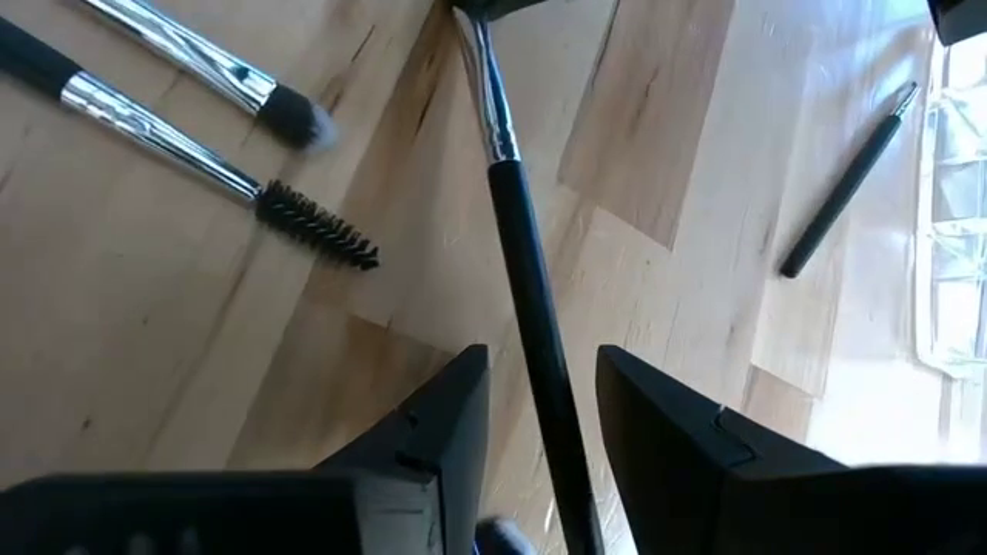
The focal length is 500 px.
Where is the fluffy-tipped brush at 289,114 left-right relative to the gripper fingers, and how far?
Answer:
Left by 5.0cm
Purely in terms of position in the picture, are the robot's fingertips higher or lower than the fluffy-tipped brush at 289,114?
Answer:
Lower
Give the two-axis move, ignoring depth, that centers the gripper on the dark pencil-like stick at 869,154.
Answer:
Right by 13.7cm, then up by 3.2cm
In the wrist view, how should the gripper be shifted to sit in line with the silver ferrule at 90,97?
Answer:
Left by 7.6cm, then up by 5.5cm
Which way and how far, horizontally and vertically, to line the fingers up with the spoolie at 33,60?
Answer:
Left by 8.1cm, then up by 6.0cm
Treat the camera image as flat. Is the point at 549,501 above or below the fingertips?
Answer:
Below
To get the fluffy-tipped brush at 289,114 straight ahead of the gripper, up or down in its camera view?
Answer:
Up
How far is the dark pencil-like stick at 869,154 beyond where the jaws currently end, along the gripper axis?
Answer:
11.0cm
